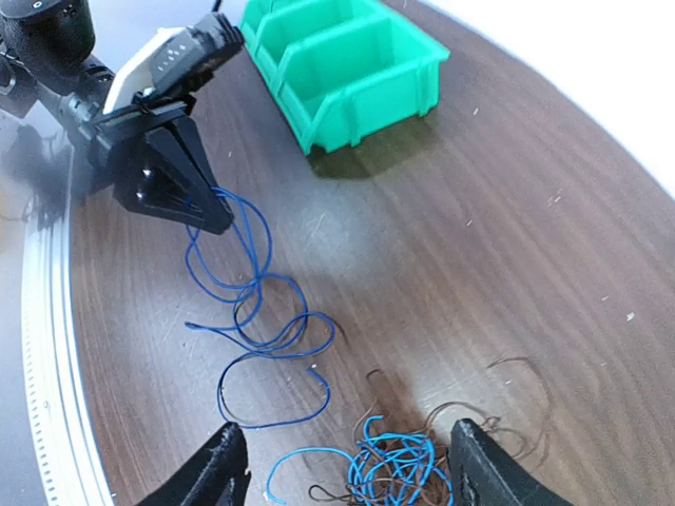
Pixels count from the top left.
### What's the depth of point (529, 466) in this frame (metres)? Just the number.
0.221

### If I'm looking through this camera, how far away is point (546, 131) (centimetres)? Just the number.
35.3

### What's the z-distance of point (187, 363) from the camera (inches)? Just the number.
12.4

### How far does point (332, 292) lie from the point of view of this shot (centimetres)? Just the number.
31.9

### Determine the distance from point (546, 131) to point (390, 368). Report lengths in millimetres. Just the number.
315

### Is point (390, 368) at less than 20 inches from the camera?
yep

